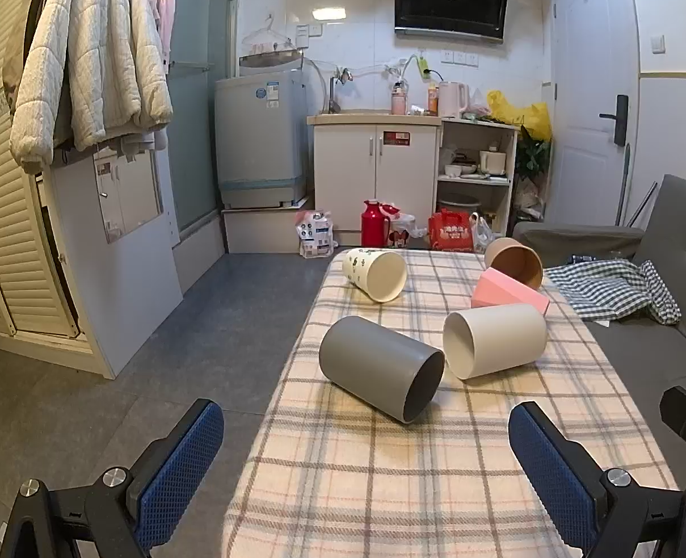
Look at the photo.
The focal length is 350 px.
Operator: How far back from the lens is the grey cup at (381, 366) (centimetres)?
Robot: ~28.5 centimeters
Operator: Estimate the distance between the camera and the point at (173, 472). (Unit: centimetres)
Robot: ~7.1 centimeters
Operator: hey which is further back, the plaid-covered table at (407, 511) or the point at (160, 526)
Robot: The plaid-covered table at (407, 511)
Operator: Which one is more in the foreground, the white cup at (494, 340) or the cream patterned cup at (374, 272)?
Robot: The white cup
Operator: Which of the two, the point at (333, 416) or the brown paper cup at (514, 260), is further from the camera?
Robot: The brown paper cup at (514, 260)
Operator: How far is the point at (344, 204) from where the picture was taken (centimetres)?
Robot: ~206.4 centimeters
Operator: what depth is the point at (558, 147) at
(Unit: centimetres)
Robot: ~181.5 centimeters
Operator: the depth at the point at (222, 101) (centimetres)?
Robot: ~175.4 centimeters
